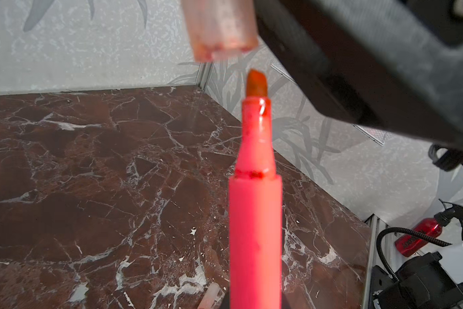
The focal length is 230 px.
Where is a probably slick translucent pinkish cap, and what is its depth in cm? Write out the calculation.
Location: (218, 14)
Endpoints: (184, 20), (254, 9)
Span in the image = √((254 − 184)² + (20 − 9)²) = 71 px
Real span ≈ 1.5 cm
Depth = focal length × real span / span in the image = 230 × 1.5 / 71 = 4.9 cm
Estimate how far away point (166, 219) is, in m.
0.366
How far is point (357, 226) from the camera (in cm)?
60.6
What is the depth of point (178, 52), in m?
0.689
